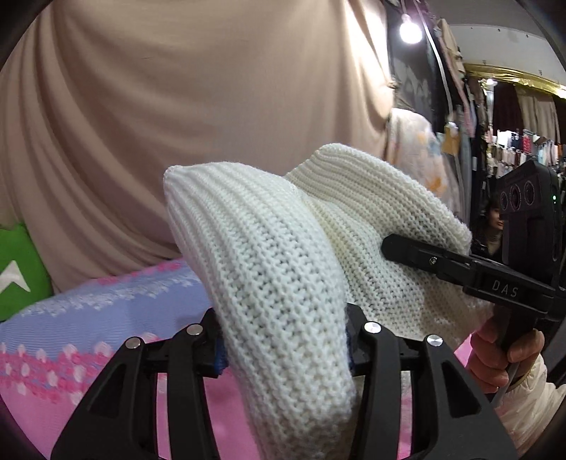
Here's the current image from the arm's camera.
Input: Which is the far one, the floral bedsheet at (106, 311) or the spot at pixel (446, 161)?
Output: spot at pixel (446, 161)
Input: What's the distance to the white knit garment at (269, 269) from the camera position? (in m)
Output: 0.081
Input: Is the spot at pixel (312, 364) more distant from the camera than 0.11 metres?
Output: No.
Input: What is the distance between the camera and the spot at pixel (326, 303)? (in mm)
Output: 77
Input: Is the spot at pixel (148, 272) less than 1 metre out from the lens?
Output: Yes.
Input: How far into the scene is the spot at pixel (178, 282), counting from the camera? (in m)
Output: 0.451
